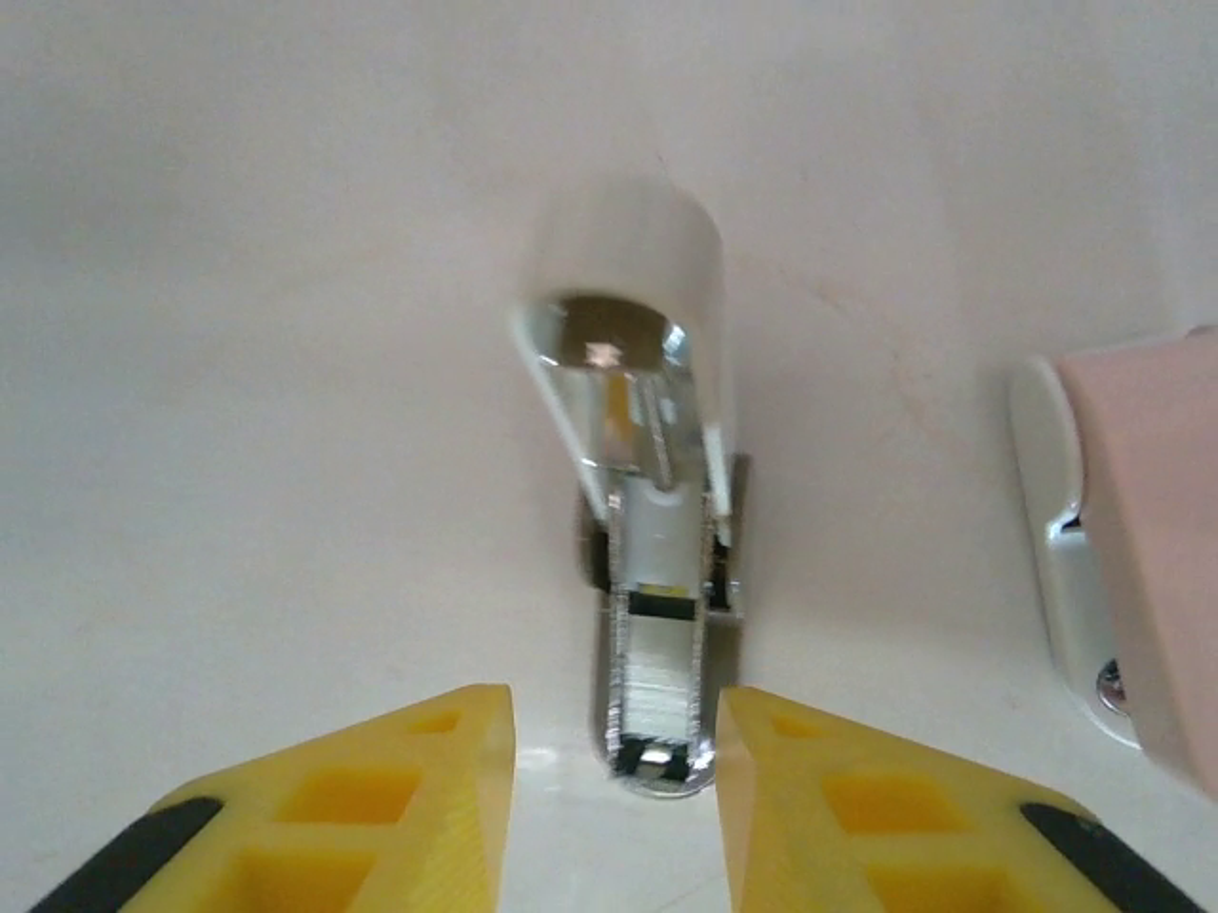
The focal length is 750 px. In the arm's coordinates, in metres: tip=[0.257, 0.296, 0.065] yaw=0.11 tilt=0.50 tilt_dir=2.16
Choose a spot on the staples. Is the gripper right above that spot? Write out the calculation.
Staples: at (653, 674)
Where the gripper would land: (663, 650)
Offset right in the image ~ -0.001 m
Offset up in the image ~ -0.004 m
Image right, in the arm's axes = (cos(yaw), sin(yaw)) = (cos(0.11), sin(0.11)) = (0.994, 0.110)
Image up, in the arm's axes = (-sin(yaw), cos(yaw)) = (-0.110, 0.994)
Move = offset right * image right + offset up * image up = -0.001 * (0.994, 0.110) + (-0.004) * (-0.110, 0.994) = (-0.001, -0.004) m
Goal = tip + move = (0.257, 0.296) + (-0.001, -0.004) = (0.256, 0.292) m
Length of the move = sqrt((-0.001)**2 + (-0.004)**2) = 0.004 m
Lined up (within 0.02 m)? 0.004 < 0.02, so yes
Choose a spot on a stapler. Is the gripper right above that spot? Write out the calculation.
Stapler: at (648, 411)
Where the gripper would land: (663, 650)
Offset right in the image ~ 0.002 m
Offset up in the image ~ 0.040 m
Image right, in the arm's axes = (cos(yaw), sin(yaw)) = (cos(0.11), sin(0.11)) = (0.994, 0.110)
Image up, in the arm's axes = (-sin(yaw), cos(yaw)) = (-0.110, 0.994)
Move = offset right * image right + offset up * image up = 0.002 * (0.994, 0.110) + 0.040 * (-0.110, 0.994) = (-0.002, 0.040) m
Goal = tip + move = (0.257, 0.296) + (-0.002, 0.040) = (0.255, 0.336) m
Length of the move = sqrt((-0.002)**2 + 0.040**2) = 0.040 m
Lined up (within 0.02 m)? 0.040 >= 0.02, so no
